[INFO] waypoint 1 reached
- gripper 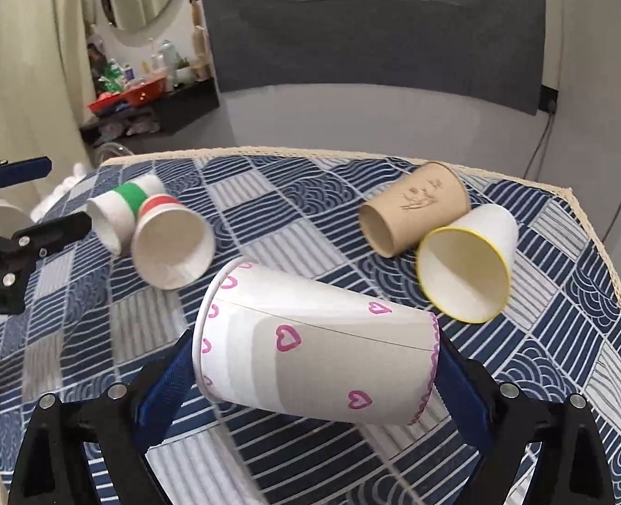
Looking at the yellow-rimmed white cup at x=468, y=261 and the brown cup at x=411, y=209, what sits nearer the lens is the yellow-rimmed white cup.
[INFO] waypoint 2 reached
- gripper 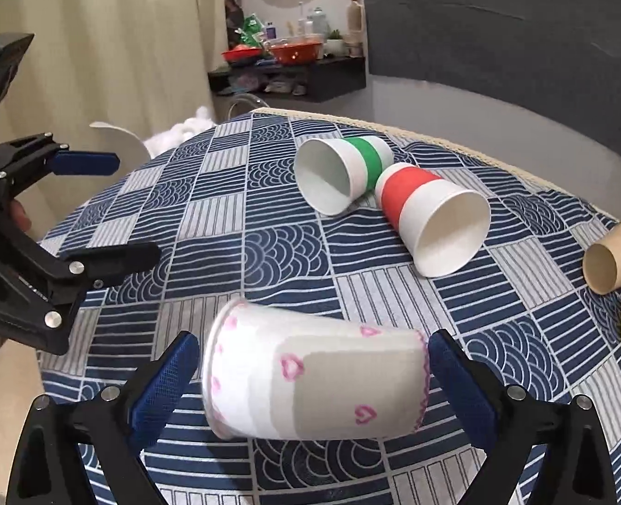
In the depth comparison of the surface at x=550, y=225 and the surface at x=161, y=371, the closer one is the surface at x=161, y=371.
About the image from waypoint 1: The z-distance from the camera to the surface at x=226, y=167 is 39.7 cm.
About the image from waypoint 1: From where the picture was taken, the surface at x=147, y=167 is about 45.5 cm away.
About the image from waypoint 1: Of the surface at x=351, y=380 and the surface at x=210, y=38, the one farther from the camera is the surface at x=210, y=38.
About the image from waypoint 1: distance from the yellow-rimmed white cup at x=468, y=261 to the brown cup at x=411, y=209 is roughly 6.3 cm
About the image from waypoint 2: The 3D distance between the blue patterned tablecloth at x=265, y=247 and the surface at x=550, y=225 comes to 32.4 cm.
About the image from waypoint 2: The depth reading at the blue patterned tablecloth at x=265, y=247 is 25.3 cm.
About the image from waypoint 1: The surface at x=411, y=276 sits 22.8 cm from the camera.
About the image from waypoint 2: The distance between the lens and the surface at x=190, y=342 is 10.5 cm.
